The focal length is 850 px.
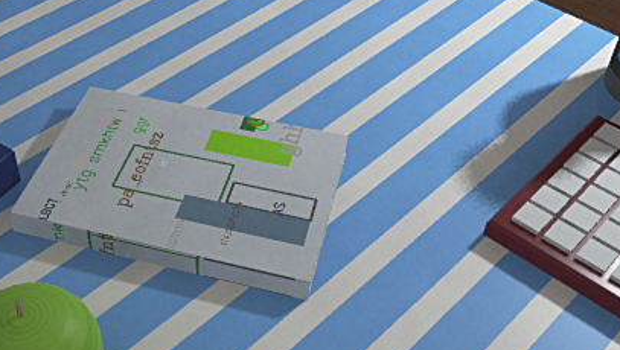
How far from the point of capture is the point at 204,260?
1.489ft

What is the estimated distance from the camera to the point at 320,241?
1.536 ft

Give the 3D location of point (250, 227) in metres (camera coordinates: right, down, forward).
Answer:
(-0.033, 0.029, 0.471)

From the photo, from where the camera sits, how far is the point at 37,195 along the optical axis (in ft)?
1.555

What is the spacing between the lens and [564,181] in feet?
1.685

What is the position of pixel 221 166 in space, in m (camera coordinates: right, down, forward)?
(-0.053, -0.005, 0.503)

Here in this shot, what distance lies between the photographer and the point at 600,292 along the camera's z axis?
0.465 m

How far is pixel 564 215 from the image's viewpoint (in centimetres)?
49.4

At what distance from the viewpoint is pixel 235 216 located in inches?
18.72

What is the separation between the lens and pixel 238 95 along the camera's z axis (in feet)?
1.883
